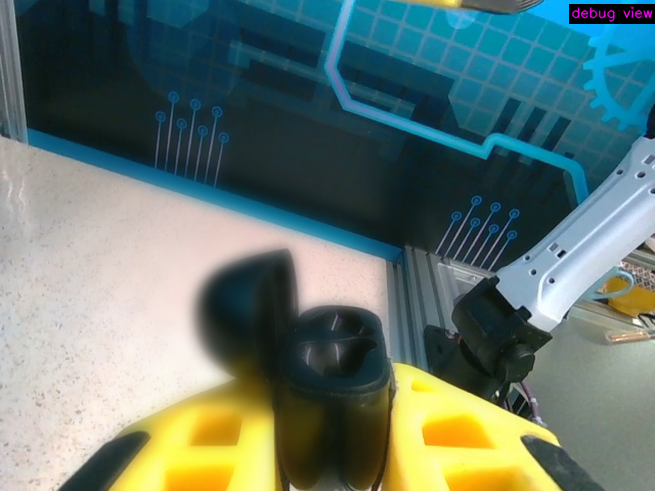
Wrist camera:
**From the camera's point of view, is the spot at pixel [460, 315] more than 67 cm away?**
no

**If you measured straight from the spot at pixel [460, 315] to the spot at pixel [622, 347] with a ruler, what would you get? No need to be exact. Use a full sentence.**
As the crow flies, the spot at pixel [460, 315] to the spot at pixel [622, 347] is 47 cm.

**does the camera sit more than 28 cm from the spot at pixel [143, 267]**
yes

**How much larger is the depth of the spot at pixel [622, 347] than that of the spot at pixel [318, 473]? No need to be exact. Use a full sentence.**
Relative to the spot at pixel [318, 473], the spot at pixel [622, 347] is further back by 62 cm.

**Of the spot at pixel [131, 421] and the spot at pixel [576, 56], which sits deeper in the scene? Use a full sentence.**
Between the spot at pixel [131, 421] and the spot at pixel [576, 56], the greater distance from the camera belongs to the spot at pixel [576, 56].

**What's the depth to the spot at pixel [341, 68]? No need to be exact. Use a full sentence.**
The scene depth at the spot at pixel [341, 68] is 60 cm.

